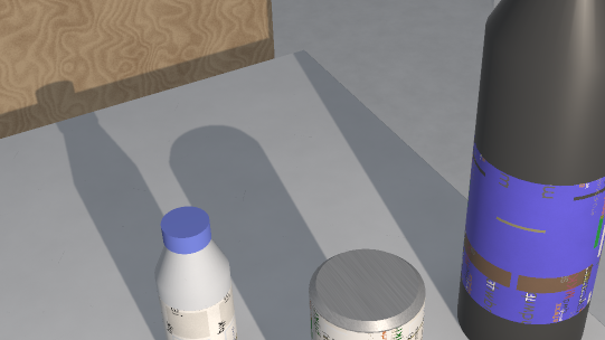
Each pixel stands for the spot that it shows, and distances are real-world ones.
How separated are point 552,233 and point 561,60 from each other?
0.385 feet

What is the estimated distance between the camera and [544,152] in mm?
509

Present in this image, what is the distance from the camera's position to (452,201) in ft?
2.477

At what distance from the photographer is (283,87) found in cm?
90.9

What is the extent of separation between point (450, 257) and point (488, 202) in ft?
0.504

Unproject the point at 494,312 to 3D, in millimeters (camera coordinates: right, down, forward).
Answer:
(127, 94, 597)

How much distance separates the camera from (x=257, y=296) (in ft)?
2.207

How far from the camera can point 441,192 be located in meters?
0.765

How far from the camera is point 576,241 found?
1.800ft

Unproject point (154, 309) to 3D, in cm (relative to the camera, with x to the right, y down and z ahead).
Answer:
(-11.1, 10.4, 66.5)

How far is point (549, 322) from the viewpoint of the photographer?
0.589m

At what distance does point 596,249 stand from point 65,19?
0.604m

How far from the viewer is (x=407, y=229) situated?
72.8 cm

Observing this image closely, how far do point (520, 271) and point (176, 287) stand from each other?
0.706 feet

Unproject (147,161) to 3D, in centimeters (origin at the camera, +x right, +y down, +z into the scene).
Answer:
(-14.3, -0.8, 81.5)

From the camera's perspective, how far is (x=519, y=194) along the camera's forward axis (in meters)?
0.532
